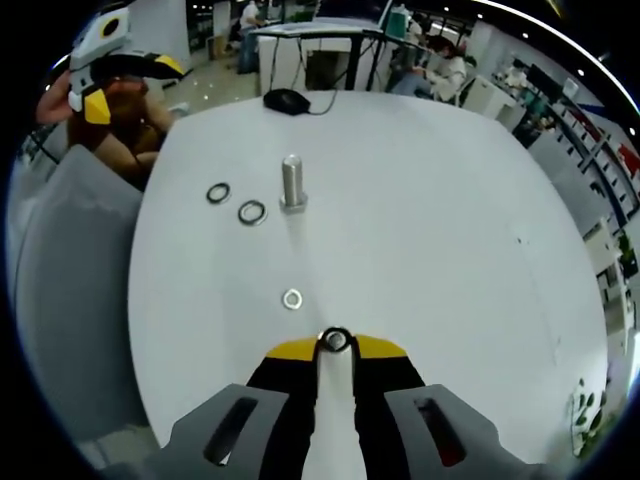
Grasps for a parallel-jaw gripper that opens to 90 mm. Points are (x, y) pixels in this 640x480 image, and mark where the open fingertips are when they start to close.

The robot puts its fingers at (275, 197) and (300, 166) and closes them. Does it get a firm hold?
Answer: Yes

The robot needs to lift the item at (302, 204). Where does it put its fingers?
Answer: [[268, 181], [318, 184]]

